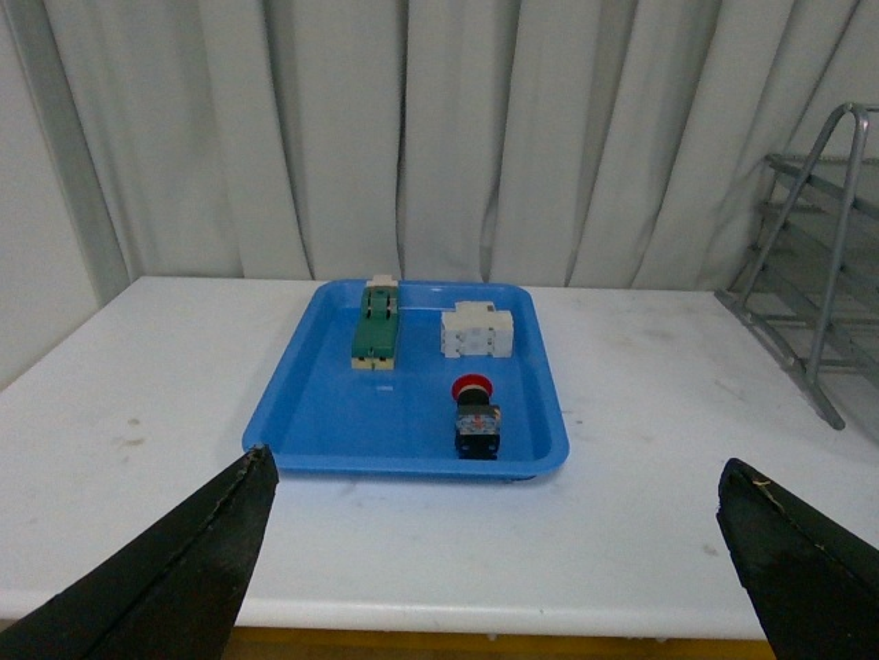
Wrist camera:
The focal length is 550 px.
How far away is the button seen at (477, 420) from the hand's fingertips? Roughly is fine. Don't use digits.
thirty-six centimetres

